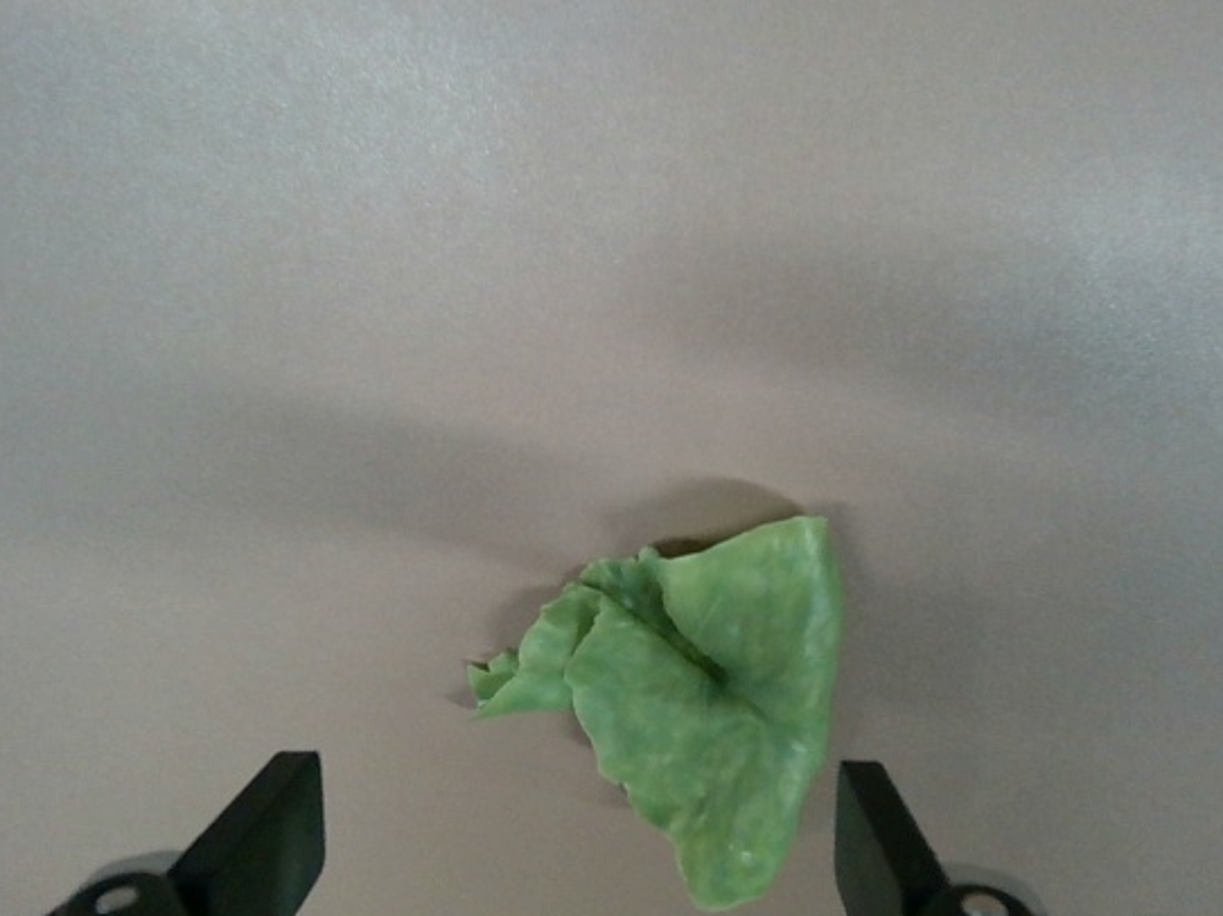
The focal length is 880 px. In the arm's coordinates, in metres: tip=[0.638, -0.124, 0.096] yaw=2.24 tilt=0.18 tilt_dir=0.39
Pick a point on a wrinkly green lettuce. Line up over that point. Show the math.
Wrinkly green lettuce: at (691, 664)
Where the gripper would land: (615, 613)
Gap right in the picture ≈ 0.022 m
Gap up in the picture ≈ -0.015 m
Picture right, in the arm's axes = (cos(yaw), sin(yaw)) = (cos(2.24), sin(2.24)) = (-0.620, 0.784)
Picture up, in the arm's axes = (-sin(yaw), cos(yaw)) = (-0.784, -0.620)
Move = gap right · picture right + gap up · picture up = 0.022 · (-0.620, 0.784) + (-0.015) · (-0.784, -0.620) = (-0.002, 0.027) m
Goal = tip + move = (0.638, -0.124) + (-0.002, 0.027) = (0.636, -0.097) m
Length of the move = √((-0.002)² + 0.027²) = 0.027 m
Already lined up (within 0.02 m)? 0.027 ≥ 0.02, so no
